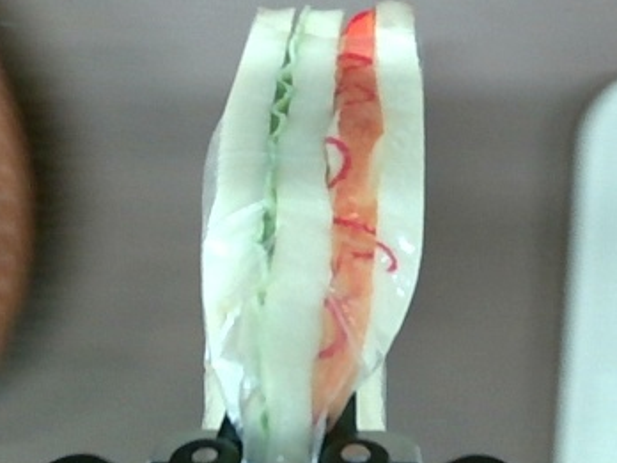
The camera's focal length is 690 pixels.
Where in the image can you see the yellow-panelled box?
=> I can't spot any yellow-panelled box.
